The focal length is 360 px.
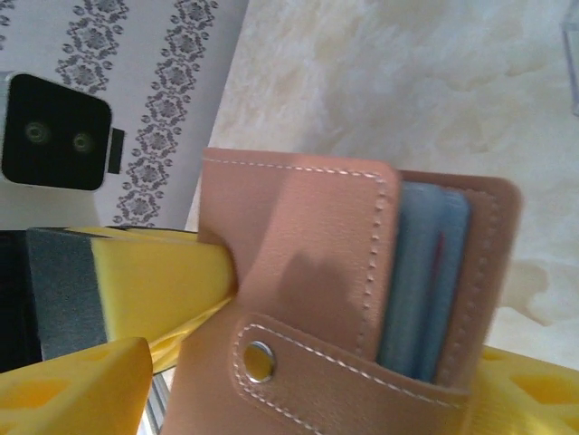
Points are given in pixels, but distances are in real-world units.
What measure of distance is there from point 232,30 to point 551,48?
1.975 ft

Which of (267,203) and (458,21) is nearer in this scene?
(267,203)

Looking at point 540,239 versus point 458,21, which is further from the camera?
point 458,21

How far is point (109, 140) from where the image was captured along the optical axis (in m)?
0.160

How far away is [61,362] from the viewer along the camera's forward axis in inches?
2.96

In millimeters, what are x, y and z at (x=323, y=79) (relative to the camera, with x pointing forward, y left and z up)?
(355, -34, 142)

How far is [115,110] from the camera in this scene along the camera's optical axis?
22.86 inches

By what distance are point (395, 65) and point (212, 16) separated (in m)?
0.497

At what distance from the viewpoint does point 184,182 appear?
652mm

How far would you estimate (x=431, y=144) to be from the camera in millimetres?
230

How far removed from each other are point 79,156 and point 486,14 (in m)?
0.243

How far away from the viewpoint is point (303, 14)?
0.424m

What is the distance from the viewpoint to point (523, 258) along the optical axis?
0.171 m

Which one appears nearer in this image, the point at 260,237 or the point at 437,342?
the point at 437,342

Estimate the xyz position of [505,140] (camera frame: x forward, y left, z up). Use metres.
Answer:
(0.191, -0.117, 0.044)

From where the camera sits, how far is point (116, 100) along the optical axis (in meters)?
0.580

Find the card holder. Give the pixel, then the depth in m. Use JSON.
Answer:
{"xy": [308, 263], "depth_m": 0.078}

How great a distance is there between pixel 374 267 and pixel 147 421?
59.6 cm
